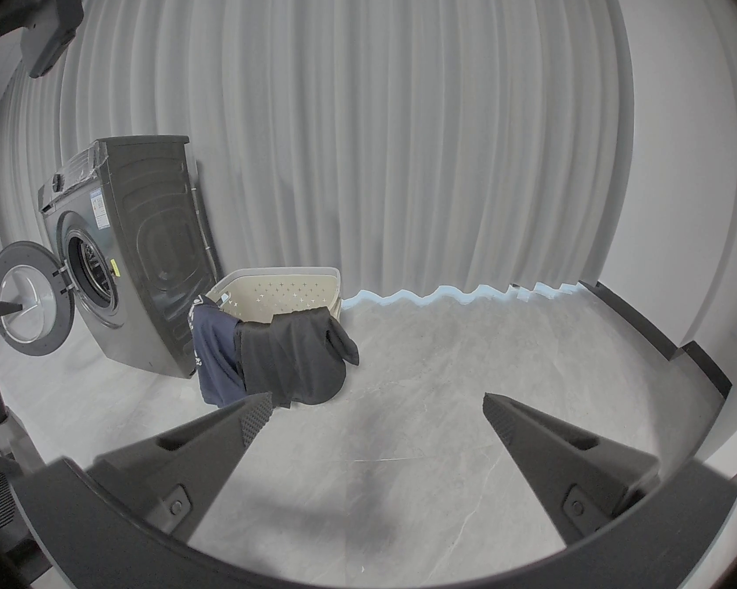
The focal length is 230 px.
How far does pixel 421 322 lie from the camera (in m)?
1.025

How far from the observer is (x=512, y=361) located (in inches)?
31.01

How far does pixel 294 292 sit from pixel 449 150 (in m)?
0.816

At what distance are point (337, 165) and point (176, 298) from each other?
777 millimetres

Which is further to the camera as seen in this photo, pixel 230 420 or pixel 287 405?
pixel 287 405

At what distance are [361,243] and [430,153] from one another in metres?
0.492

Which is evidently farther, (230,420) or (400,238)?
(400,238)

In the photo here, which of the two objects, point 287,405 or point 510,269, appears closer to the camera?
point 287,405

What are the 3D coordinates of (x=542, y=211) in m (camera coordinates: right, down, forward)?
(0.887, -0.416, 0.946)

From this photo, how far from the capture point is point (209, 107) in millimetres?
669

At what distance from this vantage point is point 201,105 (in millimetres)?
642

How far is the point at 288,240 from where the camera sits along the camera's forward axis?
104.7cm

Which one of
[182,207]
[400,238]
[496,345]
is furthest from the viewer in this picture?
[400,238]

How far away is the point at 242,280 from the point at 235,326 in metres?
0.263

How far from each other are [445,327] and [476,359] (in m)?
0.210

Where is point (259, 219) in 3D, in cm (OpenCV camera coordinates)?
(-49.1, -33.3, 94.5)

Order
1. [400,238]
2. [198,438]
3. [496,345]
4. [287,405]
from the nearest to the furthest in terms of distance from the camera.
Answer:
1. [198,438]
2. [287,405]
3. [496,345]
4. [400,238]

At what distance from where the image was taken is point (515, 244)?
1011 mm

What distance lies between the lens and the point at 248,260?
110.3 cm

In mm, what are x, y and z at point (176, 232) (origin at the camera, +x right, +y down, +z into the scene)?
(-686, -212, 649)

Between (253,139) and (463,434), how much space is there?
4.261 ft

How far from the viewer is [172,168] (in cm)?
57.6

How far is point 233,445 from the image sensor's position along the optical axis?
7.2cm
